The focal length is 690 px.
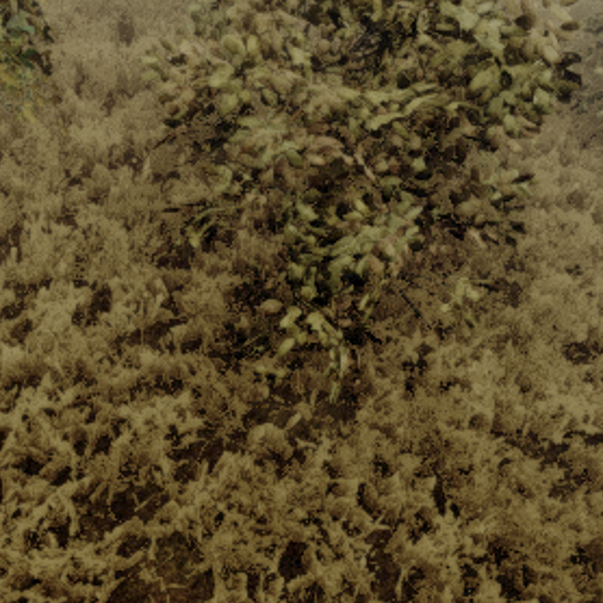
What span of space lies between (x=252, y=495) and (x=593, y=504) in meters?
2.76

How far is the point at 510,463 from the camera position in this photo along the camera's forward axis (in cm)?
616

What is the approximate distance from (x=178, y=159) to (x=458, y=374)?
11.1 feet

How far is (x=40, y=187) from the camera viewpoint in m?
6.58

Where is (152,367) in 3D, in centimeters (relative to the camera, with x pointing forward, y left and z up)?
(593, 126, -53)

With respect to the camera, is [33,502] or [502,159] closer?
[33,502]

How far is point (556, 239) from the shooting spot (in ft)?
25.3

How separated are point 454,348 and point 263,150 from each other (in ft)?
10.2

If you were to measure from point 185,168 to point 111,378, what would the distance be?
2.56 m

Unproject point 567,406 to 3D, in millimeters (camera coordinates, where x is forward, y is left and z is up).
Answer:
(6313, -2351, -901)

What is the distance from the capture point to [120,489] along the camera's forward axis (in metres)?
5.23

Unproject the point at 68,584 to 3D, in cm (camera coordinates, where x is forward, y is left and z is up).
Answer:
(462, 150, -179)

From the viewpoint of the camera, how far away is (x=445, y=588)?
520 centimetres

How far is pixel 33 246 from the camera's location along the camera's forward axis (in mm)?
6359

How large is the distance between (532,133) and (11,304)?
456cm

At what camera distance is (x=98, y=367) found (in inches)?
234

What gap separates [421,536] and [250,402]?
5.76 ft

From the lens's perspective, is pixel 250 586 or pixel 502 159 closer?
pixel 250 586

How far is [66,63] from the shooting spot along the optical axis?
305 inches

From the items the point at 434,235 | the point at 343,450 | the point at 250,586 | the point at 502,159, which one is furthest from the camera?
the point at 502,159

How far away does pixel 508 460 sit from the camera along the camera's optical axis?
634cm

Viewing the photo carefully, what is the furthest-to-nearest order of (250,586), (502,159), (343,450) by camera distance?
(502,159) → (343,450) → (250,586)

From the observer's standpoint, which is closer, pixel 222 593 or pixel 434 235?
pixel 222 593
